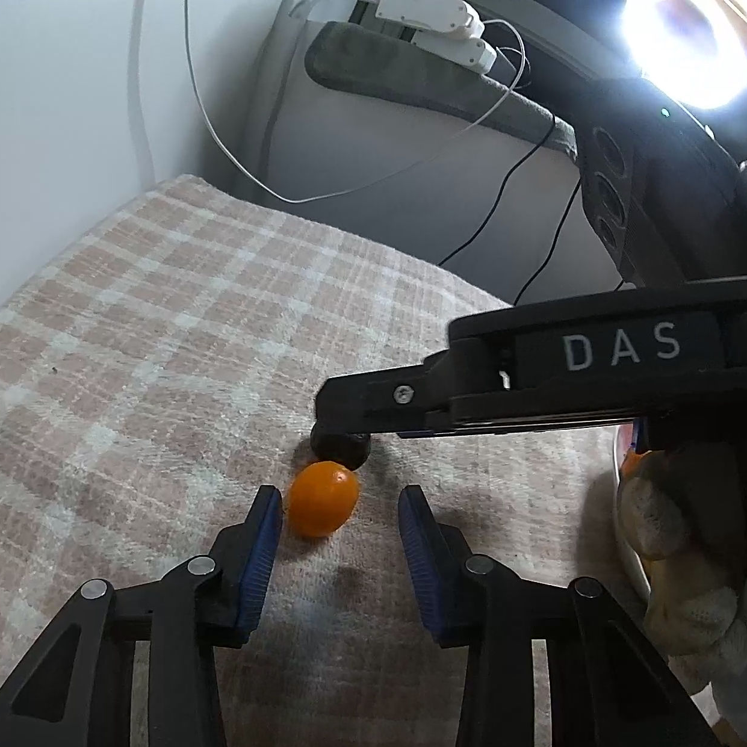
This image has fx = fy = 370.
> For a two-finger grasp, how wide is the small orange near (322, 495)? No need to be exact.
23 mm
> Report the point-to-point distance between the woven checked cloth near (118, 416) and the small orange near (322, 495). No need to be exact.
89 mm
> i need the depth for the small orange near (322, 495)
No need to be exact.
124 mm
> Tell me the distance from the viewpoint to the woven checked cloth near (118, 416). No need to be exact.
132 mm
